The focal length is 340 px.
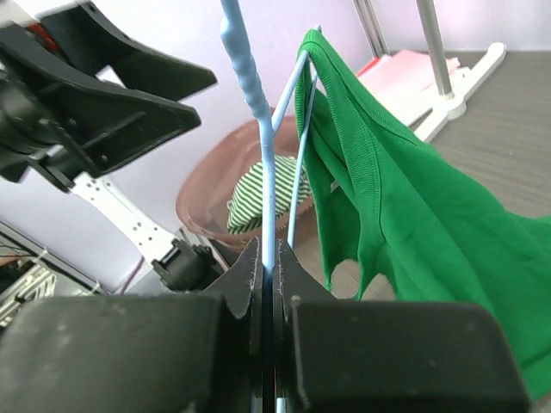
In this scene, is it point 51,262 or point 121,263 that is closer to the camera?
point 51,262

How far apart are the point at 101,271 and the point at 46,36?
732mm

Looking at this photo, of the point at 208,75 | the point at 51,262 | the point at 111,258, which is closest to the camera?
the point at 208,75

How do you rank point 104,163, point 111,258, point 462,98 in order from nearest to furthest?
1. point 104,163
2. point 462,98
3. point 111,258

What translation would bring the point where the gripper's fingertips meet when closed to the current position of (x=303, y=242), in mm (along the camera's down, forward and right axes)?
(50, 486, 53)

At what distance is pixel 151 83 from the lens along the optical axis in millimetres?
296

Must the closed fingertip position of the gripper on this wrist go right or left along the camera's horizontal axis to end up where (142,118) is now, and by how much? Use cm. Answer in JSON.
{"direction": "left", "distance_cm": 8.7}

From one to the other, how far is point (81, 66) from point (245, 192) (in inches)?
14.93

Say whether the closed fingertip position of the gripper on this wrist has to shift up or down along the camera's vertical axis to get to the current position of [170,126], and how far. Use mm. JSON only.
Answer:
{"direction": "up", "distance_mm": 72}

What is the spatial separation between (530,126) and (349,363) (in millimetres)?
671

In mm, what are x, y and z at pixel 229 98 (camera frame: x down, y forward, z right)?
(-272, 850, -120)

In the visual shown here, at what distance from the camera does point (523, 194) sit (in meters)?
0.473

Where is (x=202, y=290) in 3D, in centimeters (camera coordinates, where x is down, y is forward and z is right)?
(15.0, 59.9, -13.2)

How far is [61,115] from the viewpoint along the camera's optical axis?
21.4 cm

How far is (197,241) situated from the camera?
83.0 centimetres

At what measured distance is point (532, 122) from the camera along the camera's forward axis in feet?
1.794

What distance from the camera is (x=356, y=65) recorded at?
0.987m

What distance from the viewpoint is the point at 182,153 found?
847 mm

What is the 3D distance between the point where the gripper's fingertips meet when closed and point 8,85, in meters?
0.187

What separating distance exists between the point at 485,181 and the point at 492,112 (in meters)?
0.173

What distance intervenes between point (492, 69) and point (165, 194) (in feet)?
2.580

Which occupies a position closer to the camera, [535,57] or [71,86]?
[71,86]

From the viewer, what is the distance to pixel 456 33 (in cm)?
77.4

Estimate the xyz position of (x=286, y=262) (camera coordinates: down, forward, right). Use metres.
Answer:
(0.019, 0.112, 0.003)

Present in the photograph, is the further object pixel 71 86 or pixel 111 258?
pixel 111 258

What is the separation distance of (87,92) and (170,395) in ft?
0.741

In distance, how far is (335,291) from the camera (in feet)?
1.733
